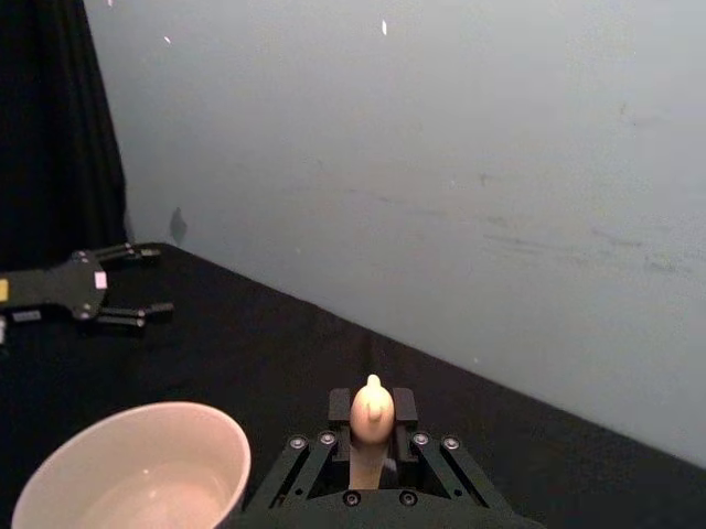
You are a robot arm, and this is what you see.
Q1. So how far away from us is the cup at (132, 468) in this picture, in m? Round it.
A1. 0.32 m

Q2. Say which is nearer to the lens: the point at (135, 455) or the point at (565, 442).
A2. the point at (135, 455)

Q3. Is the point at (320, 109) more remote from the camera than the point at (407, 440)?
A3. yes

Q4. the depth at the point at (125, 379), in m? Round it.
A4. 0.47 m

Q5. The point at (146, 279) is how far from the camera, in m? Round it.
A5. 0.73 m

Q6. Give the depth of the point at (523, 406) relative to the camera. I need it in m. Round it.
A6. 0.43 m

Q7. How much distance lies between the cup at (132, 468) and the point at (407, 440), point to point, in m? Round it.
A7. 0.27 m

